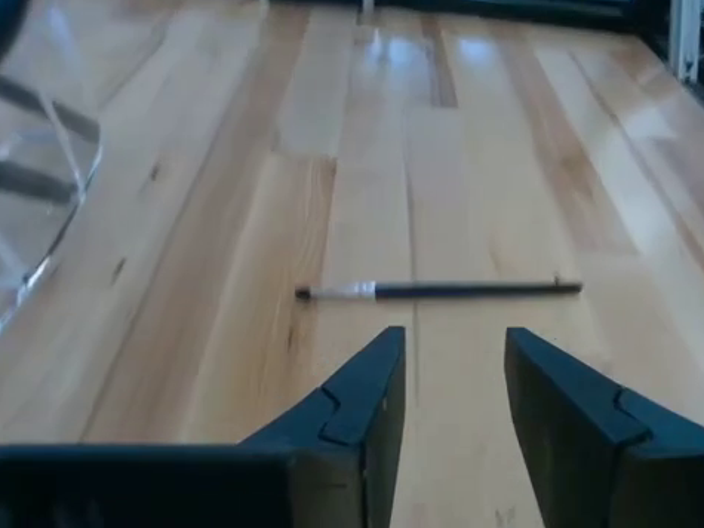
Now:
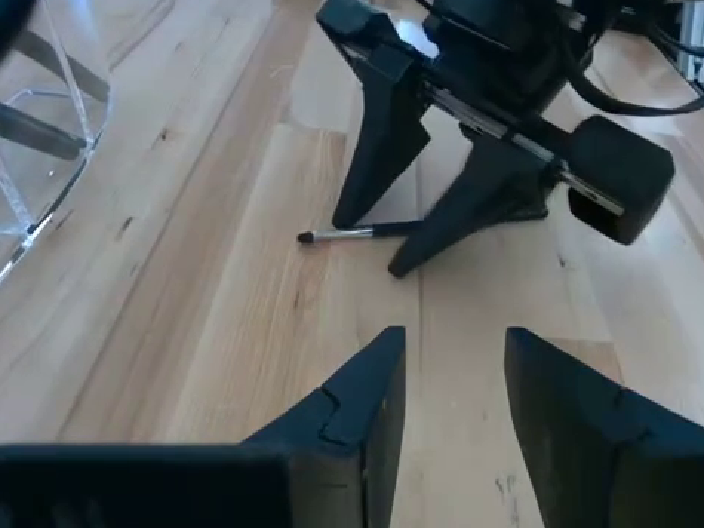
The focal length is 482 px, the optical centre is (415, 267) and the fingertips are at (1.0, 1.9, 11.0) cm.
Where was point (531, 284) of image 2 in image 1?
[527, 305]
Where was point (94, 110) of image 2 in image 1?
[83, 152]
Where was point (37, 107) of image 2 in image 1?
[25, 154]
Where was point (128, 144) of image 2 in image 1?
[118, 186]
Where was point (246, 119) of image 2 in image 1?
[237, 151]
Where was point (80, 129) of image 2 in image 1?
[71, 174]
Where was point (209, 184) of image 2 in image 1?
[201, 221]
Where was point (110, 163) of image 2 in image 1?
[101, 206]
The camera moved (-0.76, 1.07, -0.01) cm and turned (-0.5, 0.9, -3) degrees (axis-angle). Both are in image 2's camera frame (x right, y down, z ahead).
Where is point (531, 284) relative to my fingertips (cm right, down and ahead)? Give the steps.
Match in image 1: (527, 305)
Lens distortion: small
With the camera's turn undone = (527, 305) rotated by (0.5, -0.9, 3) degrees = (517, 306)
Shift in y = 306 - 284 = 22 px
Pixels from centre = 306 - 267 = 39 px
Depth = (focal length * move down - pixels from centre * move ahead) / shift = (482 * 1.07 - 39 * (-0.01)) / 22 = (515.74 - (-0.39)) / 22 = 516.13 / 22 = 23.5 cm
Right of the camera = (x - centre x) * depth / focal length = (531 - 415) * 23.5 / 482 = 5.7 cm
Down from the camera = (y - centre y) * depth / focal length = (284 - 267) * 23.5 / 482 = 0.8 cm
Offset = (right, down, depth) - fingertips = (5.7, 0.8, 23.5) - (1.0, 1.9, 11.0) = (4.7, -1.1, 12.5) cm
Would the fingertips close on that exact spot? no
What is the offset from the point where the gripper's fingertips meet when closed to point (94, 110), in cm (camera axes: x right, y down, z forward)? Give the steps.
Match in image 1: (83, 152)
Lens distortion: small
With the camera's turn undone = (83, 152) rotated by (0.5, -0.9, 3) degrees = (78, 129)
Shift in y = 129 - 110 = 19 px
Pixels from centre = 129 - 267 = -138 px
Depth = (focal length * move down - pixels from centre * move ahead) / shift = (482 * 1.07 - (-138) * (-0.01)) / 19 = (515.74 - 1.38) / 19 = 514.36 / 19 = 27.1 cm
Right of the camera ~ -18.3 cm
Down from the camera ~ -8.9 cm
Offset = (right, down, depth) - fingertips = (-18.3, -8.9, 27.1) - (1.0, 1.9, 11.0) = (-19.3, -10.8, 16.1) cm
Would the fingertips close on that exact spot? no
